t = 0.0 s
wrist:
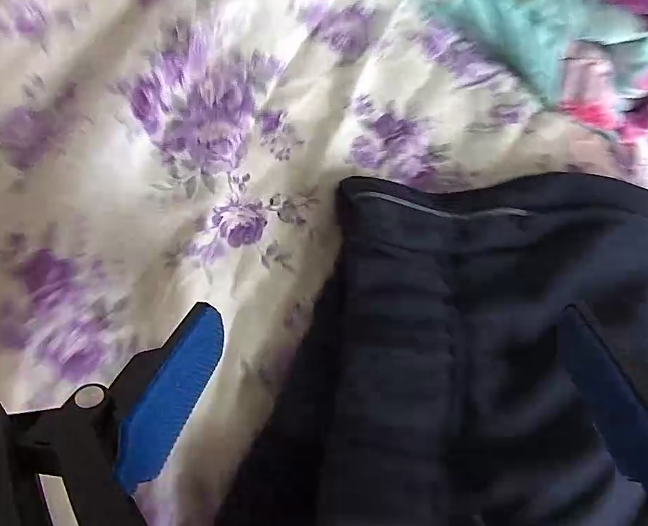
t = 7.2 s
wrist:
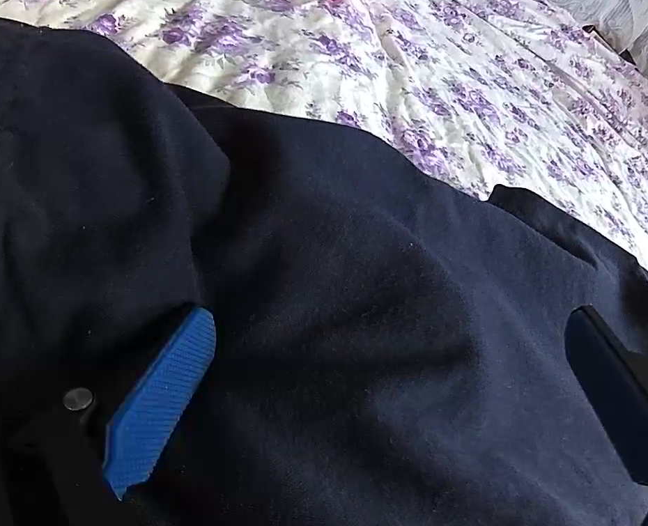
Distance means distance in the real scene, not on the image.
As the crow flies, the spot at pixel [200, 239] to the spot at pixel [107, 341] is 4 centimeters.
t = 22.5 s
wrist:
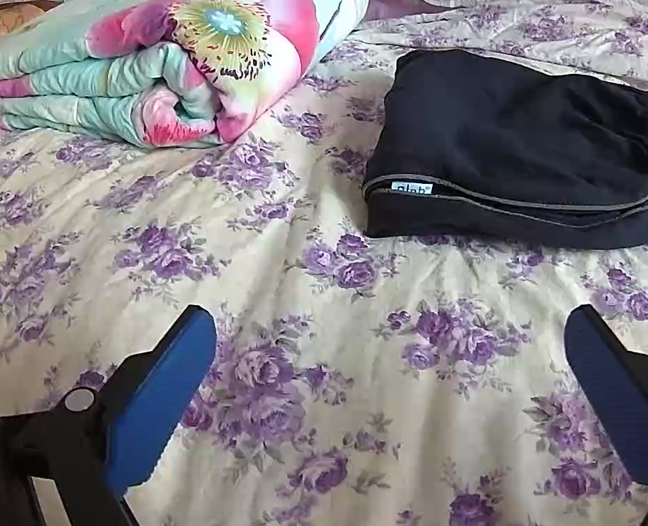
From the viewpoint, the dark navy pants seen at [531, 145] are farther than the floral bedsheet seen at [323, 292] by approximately 6 centimeters.
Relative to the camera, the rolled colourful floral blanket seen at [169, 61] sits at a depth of 28 centimeters.
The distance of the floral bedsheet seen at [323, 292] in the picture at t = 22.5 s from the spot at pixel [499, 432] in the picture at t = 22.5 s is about 11 centimeters.
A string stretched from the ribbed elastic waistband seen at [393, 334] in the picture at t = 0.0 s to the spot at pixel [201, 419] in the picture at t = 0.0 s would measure 7 centimeters.
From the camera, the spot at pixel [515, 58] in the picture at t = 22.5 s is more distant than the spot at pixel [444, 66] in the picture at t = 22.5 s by 10 centimeters.
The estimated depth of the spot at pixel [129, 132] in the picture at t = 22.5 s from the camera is 31 centimeters.
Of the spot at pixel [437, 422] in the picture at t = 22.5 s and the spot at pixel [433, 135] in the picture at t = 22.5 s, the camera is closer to the spot at pixel [437, 422] in the picture at t = 22.5 s.
